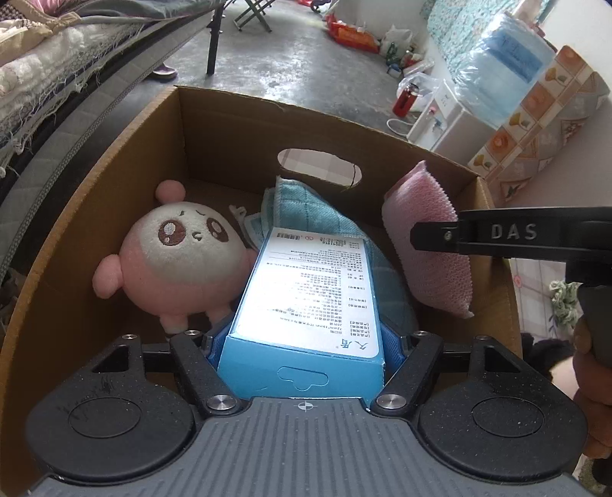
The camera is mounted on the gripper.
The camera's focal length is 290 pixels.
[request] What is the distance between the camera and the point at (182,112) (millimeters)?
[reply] Estimated at 202 mm.
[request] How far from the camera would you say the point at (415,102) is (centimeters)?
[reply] Maybe 115.2 cm.
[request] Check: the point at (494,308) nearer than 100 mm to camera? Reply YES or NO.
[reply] NO.
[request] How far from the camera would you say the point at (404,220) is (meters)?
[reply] Around 0.179 m.
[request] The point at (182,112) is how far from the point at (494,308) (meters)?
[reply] Around 0.280 m.
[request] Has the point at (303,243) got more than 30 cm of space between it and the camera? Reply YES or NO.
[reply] NO.
